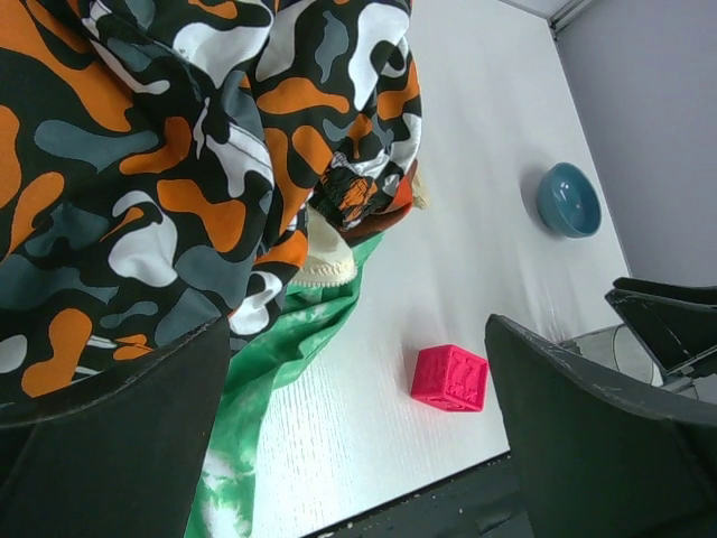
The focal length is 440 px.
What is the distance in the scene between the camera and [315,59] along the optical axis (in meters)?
0.212

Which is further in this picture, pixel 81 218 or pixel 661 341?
pixel 661 341

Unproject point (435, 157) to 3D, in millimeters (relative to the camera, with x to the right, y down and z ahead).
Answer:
(96, -148, 568)

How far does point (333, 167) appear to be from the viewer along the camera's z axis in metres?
0.287

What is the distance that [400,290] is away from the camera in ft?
1.584

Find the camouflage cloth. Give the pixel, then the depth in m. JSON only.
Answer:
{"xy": [169, 168], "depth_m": 0.202}

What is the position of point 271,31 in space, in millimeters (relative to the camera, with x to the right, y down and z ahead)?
(-44, -118, 216)

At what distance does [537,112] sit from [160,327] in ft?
2.357

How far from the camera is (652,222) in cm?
77.9

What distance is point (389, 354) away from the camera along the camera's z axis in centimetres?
45.4

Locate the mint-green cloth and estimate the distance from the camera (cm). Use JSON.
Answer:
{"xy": [281, 349], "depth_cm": 36.9}

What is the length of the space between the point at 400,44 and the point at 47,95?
17.8cm

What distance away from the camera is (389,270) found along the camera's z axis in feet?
1.580

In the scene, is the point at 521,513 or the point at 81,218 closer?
the point at 81,218

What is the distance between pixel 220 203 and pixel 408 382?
31.7 centimetres

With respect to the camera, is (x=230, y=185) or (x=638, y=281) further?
(x=638, y=281)

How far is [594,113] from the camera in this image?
0.849 metres

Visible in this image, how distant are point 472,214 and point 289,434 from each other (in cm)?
35.8

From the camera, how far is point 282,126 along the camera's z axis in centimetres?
21.1
